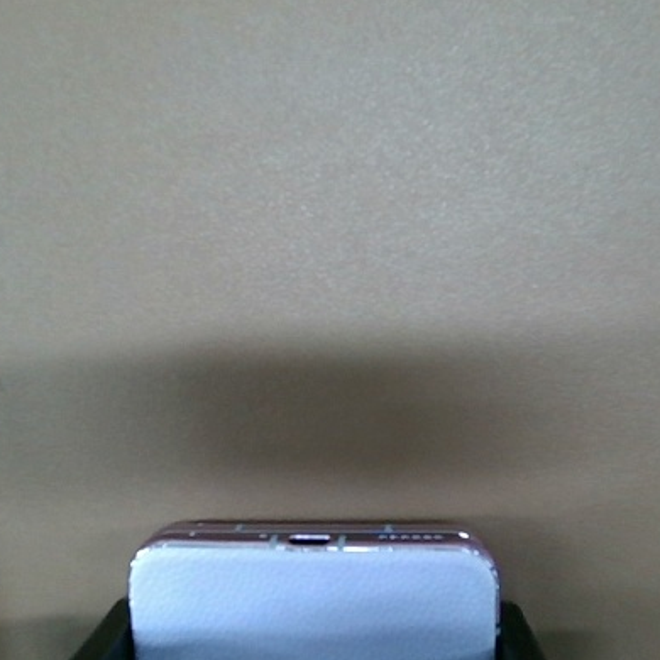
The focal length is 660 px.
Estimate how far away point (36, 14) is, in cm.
13.0
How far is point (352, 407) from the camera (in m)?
0.14
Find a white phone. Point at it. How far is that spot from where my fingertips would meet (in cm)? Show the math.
Where the fingertips would meet: pixel (317, 624), depth ≈ 16.4 cm
White phone: pixel (307, 647), depth ≈ 12.8 cm
Forward = object depth - fingertip depth = 12.8 - 16.4 = -3.6 cm
Right of the fingertips ≈ 0.0 cm
Down from the fingertips ≈ -0.9 cm
Straight-line distance = sqrt(forward^2 + right^2 + down^2) = sqrt((-3.6)^2 + 0.0^2 + (-0.9)^2) = 3.7 cm
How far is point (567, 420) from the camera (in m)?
0.14
